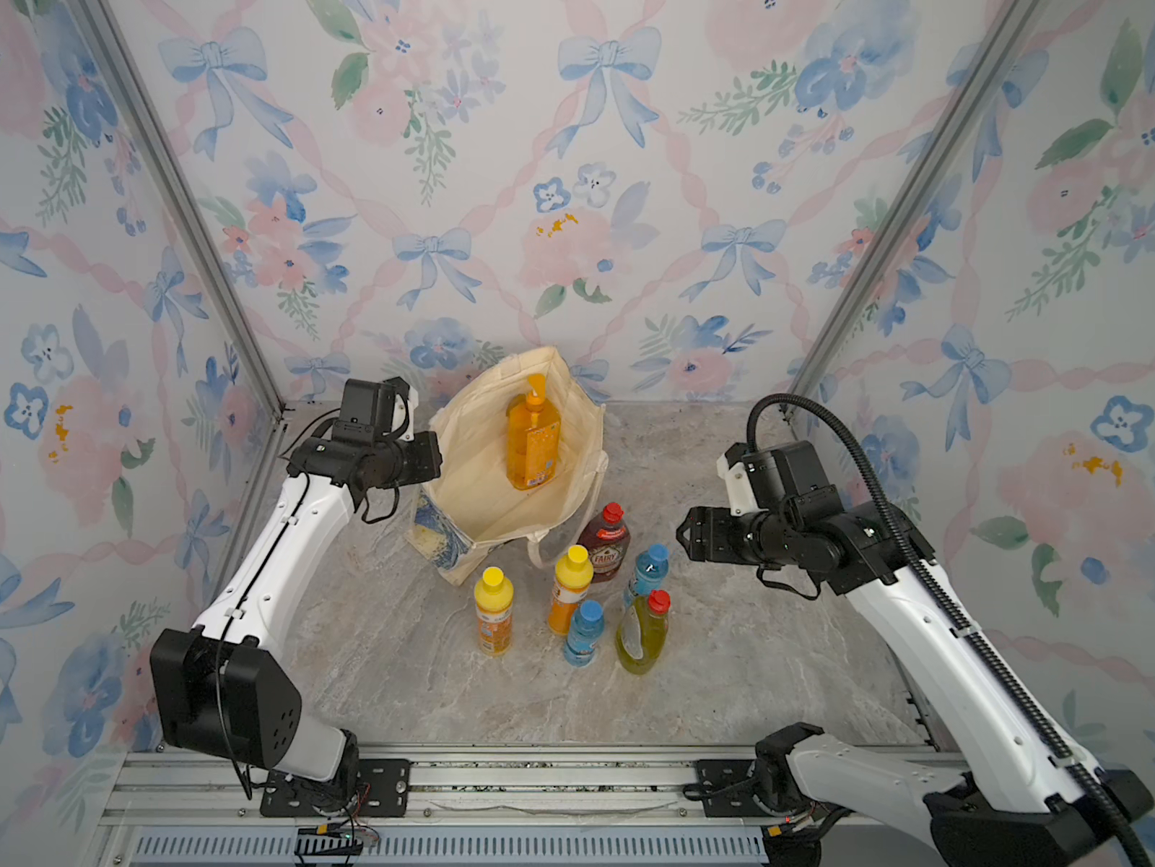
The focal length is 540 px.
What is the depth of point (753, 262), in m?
1.007
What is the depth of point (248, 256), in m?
0.992
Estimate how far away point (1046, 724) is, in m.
0.397
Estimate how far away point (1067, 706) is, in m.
0.655
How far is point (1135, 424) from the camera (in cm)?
58.0
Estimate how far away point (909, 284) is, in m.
0.918
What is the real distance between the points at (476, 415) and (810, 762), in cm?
66.1
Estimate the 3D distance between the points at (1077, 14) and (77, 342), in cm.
129.1
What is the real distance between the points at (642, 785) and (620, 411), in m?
0.744
